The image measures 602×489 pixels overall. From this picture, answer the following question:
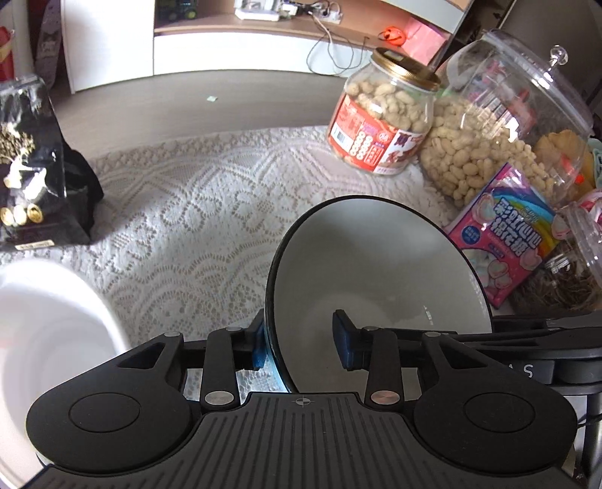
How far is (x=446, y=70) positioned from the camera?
29.5cm

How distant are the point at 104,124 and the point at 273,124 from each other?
2.310 feet

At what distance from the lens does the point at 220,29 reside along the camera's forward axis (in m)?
0.992

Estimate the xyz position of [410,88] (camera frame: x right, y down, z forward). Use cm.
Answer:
(12.3, -18.0, 26.4)

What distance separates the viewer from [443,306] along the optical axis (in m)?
0.166

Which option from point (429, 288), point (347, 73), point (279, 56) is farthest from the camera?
point (347, 73)

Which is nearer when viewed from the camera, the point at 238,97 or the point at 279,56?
the point at 238,97

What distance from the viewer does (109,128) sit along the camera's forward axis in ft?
2.700

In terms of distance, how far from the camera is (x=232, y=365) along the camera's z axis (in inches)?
2.97

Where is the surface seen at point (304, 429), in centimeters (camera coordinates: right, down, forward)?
(0.1, 3.8, 5.1)

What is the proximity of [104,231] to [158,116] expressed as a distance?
93.6cm

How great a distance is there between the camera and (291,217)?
0.277 metres

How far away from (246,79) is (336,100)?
47.1cm

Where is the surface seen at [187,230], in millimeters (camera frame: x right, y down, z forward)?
(-103, -16, 240)

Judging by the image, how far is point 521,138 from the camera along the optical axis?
267 mm

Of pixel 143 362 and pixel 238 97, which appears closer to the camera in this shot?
pixel 143 362

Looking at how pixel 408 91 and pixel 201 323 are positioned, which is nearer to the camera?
pixel 201 323

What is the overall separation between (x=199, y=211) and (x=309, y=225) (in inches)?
6.02

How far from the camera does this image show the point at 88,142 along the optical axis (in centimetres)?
76.6

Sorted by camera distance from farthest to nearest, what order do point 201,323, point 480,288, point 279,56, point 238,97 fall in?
point 279,56, point 238,97, point 201,323, point 480,288

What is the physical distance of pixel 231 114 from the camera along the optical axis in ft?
3.334

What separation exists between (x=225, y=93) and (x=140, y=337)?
119.3 centimetres

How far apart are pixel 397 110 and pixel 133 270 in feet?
1.029
